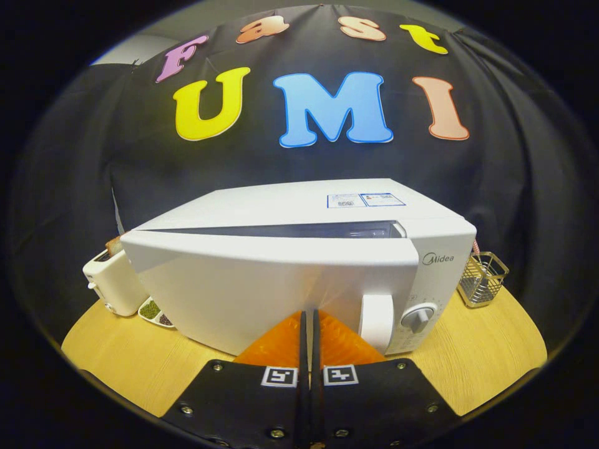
1. Depth estimate for the white microwave at pixel 304,212, please.
Roughly 19.0 cm from the viewpoint.
2. What depth would a depth sensor at the camera report for the round dial at pixel 418,317?
The camera is 15.8 cm from the round dial at pixel 418,317.
3. i need the depth for the white vertical handle at pixel 376,321
It's about 10.4 cm away.
4. Estimate depth: point 218,167.
Roughly 60.3 cm.
